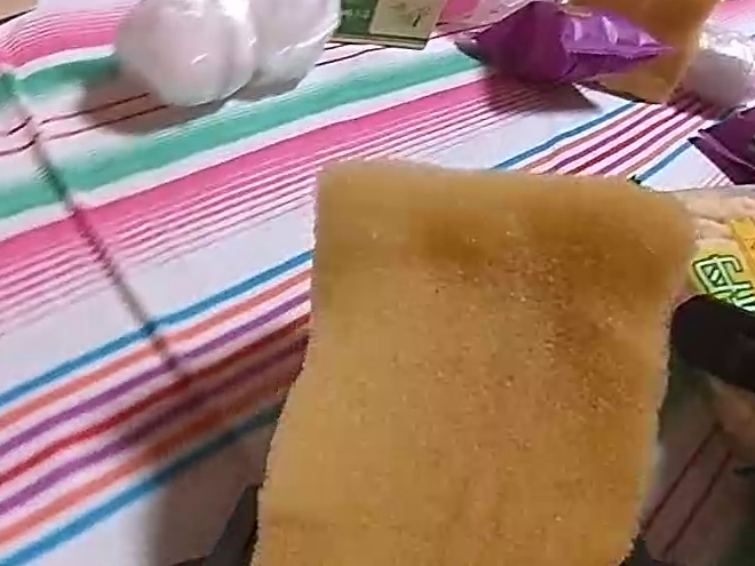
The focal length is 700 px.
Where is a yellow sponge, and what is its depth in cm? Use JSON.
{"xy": [459, 463], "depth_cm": 9.4}
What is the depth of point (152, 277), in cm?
15.3
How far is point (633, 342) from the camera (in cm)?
9.5
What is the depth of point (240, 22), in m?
0.180
